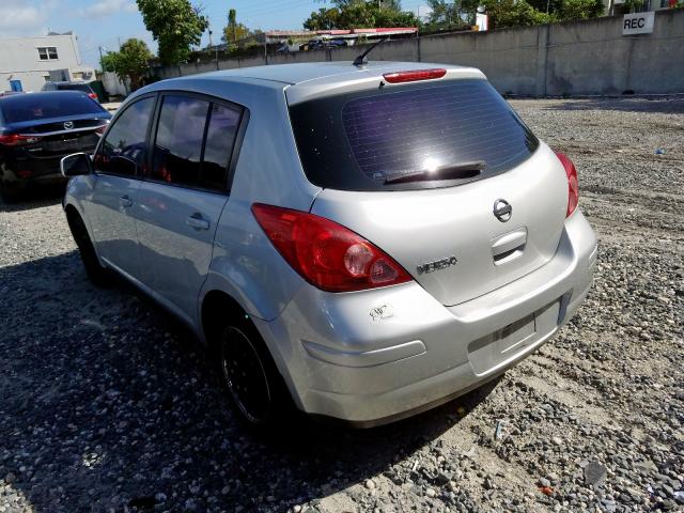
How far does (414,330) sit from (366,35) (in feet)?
87.7

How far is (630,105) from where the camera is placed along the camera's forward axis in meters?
16.0

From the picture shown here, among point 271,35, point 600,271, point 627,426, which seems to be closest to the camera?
point 627,426

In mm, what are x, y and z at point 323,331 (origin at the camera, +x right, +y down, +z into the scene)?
(-73, 295, 2170)

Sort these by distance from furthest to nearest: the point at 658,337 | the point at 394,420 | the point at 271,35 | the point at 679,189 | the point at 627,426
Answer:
the point at 271,35 → the point at 679,189 → the point at 658,337 → the point at 627,426 → the point at 394,420

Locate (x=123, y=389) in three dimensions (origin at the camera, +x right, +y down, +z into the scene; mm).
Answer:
(-1376, 838, 3492)

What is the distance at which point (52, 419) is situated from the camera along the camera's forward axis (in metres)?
3.27

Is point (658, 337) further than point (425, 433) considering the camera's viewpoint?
Yes

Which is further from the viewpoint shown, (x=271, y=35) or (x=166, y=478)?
(x=271, y=35)

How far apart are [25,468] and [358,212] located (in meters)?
2.23

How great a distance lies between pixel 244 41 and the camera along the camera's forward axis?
52562 mm

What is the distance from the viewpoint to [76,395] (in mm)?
3475

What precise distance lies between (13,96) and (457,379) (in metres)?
10.1

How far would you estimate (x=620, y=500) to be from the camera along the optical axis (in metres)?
2.36

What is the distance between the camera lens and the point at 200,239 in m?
2.88

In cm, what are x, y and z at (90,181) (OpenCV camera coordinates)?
(-202, -60, 445)

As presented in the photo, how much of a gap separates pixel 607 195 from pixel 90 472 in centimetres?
628

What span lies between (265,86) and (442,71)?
0.92m

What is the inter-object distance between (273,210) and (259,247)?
176mm

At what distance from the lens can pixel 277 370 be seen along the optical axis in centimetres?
250

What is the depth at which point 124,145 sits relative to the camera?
3.98 meters

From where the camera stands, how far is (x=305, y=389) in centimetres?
233

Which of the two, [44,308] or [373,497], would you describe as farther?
[44,308]
